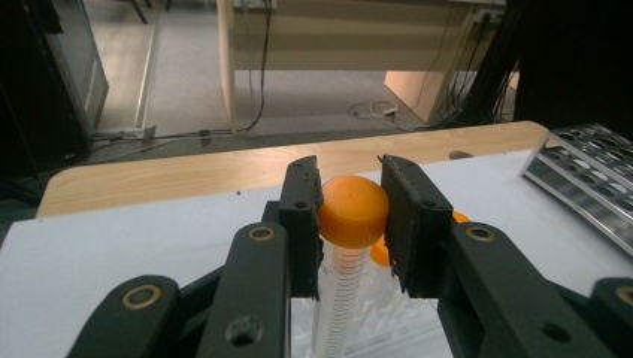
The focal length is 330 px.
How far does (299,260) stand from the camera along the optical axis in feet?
0.265

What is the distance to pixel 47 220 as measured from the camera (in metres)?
0.298

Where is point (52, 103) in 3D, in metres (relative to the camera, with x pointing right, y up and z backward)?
(-0.879, 0.253, -1.074)

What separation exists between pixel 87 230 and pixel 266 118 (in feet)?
5.046

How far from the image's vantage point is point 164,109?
5.677 ft

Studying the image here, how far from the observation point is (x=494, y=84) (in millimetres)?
1402

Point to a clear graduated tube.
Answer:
(338, 294)

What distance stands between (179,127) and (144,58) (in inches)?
36.63

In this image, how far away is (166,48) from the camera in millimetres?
2371

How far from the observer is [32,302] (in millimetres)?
241

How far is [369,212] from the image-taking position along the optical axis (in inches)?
3.77

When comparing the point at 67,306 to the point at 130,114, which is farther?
the point at 130,114

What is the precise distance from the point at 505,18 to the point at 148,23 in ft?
8.941

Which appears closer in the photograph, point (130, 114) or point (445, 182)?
point (445, 182)

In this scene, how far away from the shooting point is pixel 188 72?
2.113 meters

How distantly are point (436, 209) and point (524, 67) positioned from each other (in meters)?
1.549

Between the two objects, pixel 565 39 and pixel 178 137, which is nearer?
pixel 565 39

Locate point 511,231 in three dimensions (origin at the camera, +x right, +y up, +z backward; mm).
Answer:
(220, -59, -362)
